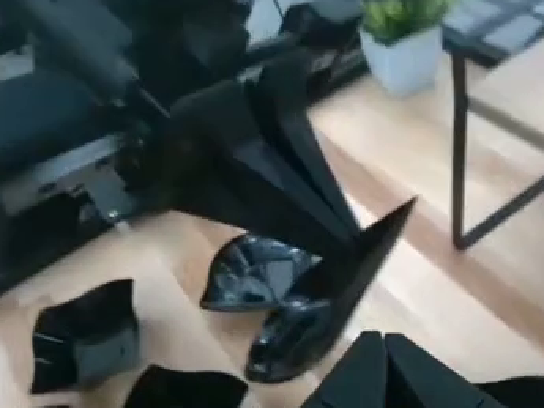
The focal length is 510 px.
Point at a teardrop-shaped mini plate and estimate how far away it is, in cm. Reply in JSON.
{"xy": [87, 328], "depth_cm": 41.8}
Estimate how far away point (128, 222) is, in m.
0.526
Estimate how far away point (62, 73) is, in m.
0.183
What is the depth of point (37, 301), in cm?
48.4
